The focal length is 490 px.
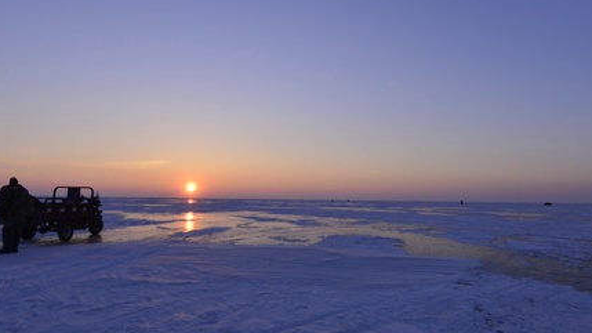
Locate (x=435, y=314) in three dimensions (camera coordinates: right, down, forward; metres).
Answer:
(2.18, 2.32, 7.87)

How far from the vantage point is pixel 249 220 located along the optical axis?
34346 mm

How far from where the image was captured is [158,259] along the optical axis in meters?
12.6

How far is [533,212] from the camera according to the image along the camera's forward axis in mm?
64956

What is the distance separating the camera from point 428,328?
7011 millimetres

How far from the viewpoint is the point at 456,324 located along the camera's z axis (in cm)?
740

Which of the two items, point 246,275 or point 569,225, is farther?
point 569,225

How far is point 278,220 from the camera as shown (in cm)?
3507

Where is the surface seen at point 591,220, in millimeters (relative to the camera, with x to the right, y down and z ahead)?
(26771, 4861, 45461)

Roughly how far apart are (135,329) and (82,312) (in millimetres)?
1259

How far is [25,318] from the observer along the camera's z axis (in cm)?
663

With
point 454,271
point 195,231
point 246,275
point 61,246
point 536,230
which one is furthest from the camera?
point 536,230

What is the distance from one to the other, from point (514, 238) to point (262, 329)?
20.3m

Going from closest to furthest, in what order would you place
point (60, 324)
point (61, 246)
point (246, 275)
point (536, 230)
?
1. point (60, 324)
2. point (246, 275)
3. point (61, 246)
4. point (536, 230)

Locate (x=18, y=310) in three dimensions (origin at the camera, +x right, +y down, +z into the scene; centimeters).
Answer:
(-401, 207, 705)

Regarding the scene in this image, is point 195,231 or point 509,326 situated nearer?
point 509,326

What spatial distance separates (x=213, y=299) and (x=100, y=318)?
6.37 ft

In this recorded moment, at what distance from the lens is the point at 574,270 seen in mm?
13932

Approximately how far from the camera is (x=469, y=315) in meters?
8.01

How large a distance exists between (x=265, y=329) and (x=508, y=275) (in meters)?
8.23

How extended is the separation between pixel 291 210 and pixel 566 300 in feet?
159

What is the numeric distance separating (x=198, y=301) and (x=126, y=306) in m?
1.11

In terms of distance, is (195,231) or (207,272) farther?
(195,231)
